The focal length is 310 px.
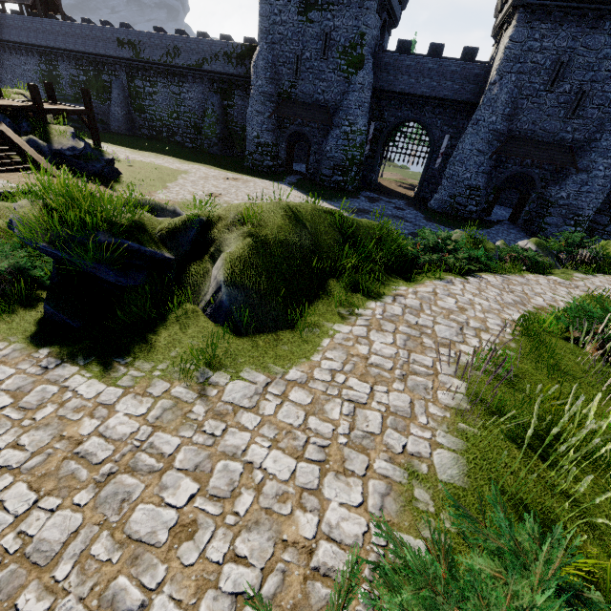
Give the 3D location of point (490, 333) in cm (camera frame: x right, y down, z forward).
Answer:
(357, 54, 591)

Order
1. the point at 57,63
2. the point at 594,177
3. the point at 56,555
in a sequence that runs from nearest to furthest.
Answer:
the point at 56,555 < the point at 594,177 < the point at 57,63

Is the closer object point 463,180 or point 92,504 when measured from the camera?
point 92,504

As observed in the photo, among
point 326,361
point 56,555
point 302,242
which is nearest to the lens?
point 56,555

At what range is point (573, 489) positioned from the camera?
3461 millimetres

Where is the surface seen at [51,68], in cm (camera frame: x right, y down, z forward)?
(-3230, -3012, 3878)

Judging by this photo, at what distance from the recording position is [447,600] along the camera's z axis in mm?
1923

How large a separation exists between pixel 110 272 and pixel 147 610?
4867 millimetres

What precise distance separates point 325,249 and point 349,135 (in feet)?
81.7

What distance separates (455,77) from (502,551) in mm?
33526

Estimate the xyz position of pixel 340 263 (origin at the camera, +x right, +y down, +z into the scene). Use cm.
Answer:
(84, -103, 739)

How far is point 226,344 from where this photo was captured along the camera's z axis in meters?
5.04

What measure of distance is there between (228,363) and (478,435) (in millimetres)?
3567

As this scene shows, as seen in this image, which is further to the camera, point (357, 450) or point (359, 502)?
point (357, 450)

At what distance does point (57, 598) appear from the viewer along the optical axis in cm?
238

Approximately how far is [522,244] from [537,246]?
0.54 m

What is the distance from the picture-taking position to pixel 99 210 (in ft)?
18.3

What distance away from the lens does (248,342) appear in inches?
202

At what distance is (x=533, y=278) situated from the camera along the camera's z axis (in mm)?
10828

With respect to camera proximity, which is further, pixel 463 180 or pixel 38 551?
pixel 463 180

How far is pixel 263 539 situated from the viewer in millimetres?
2807

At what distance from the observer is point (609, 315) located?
206 inches

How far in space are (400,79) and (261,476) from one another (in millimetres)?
33550
